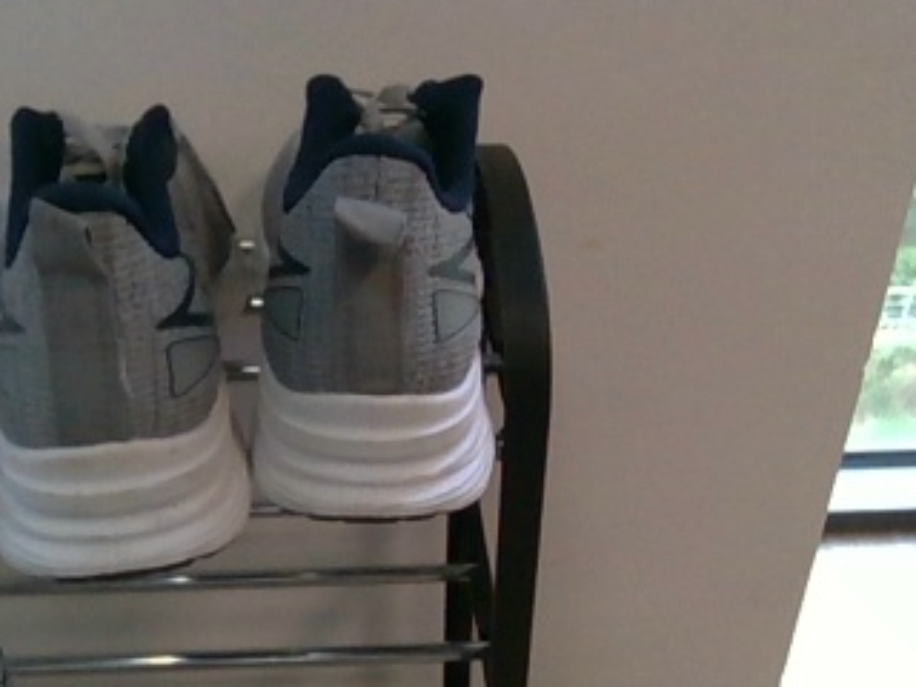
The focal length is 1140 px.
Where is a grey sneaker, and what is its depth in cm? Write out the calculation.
Pixel: (376, 430)
Endpoints: (372, 98), (372, 516)
Apparent size = 516 - 98 = 418 px
Real size ≈ 13.5 cm
Depth = focal length · real size / apparent size = 1140 · 13.5 / 418 = 36.8 cm
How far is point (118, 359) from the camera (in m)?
0.341
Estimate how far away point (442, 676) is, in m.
0.769
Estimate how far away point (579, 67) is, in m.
0.523
